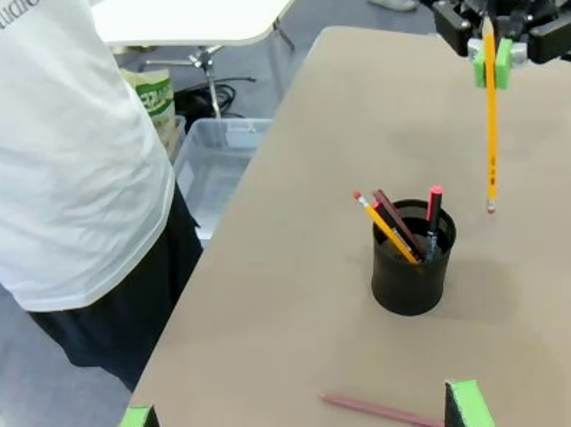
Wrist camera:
> Check whether the distance from the camera to the point at x=425, y=184 is below 1600 millimeters. Reply YES or NO.
YES.
> Check whether the distance from the camera to the holder at x=415, y=272 is below 1100 millimeters. Reply YES or NO.
YES.
> Check whether the distance from the camera to the point at x=39, y=165 is below 1100 millimeters. Reply YES or NO.
YES.
> Check whether the distance from the camera to the point at x=386, y=99 is below 1000 millimeters. Reply YES or NO.
YES.
